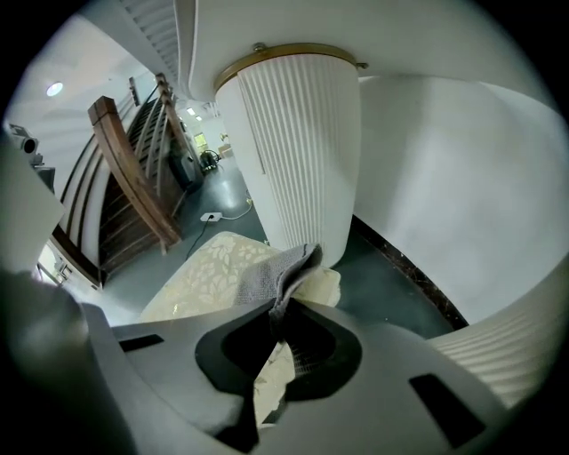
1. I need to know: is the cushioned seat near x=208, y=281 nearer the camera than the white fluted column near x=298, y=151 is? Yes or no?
Yes
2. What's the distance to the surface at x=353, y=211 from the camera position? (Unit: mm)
682 mm
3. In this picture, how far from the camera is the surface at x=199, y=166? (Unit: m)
2.407 m
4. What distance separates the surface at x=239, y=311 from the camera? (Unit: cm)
8.0 cm
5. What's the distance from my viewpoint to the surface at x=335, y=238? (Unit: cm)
47.0 cm
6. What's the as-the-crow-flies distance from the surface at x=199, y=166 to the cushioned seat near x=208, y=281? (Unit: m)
3.130 m
